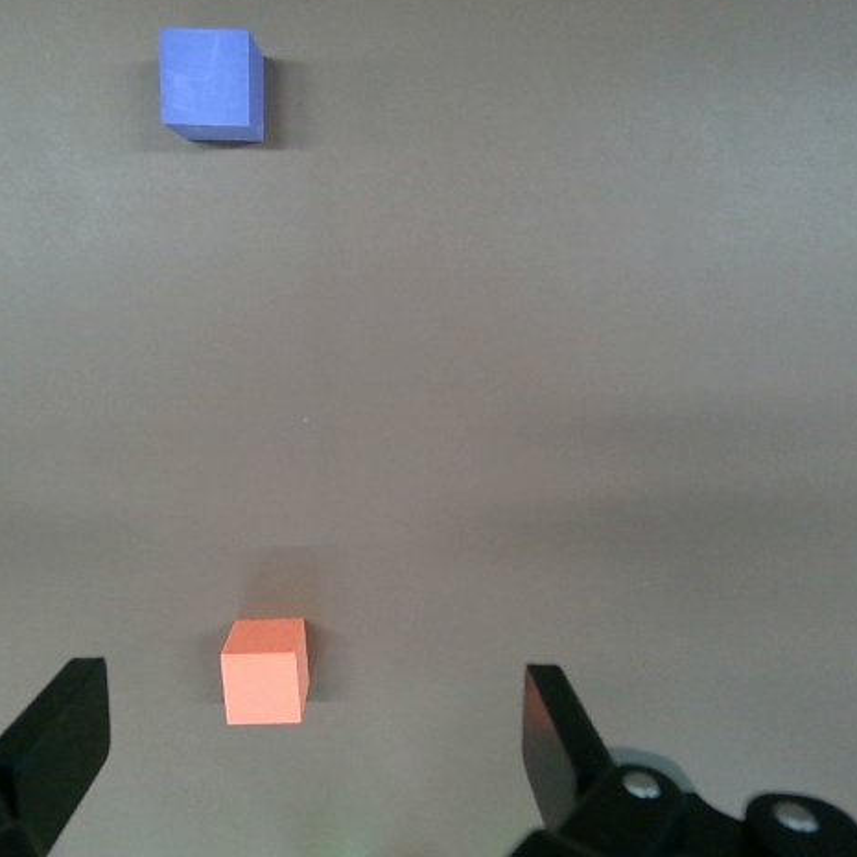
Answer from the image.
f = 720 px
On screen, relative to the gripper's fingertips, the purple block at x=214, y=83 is higher.
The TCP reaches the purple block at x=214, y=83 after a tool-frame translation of 89 mm to the left, 244 mm up and 339 mm forward.
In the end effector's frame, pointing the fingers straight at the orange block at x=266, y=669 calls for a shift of 68 mm to the left and 186 mm down.
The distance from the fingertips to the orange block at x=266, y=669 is 431 mm.
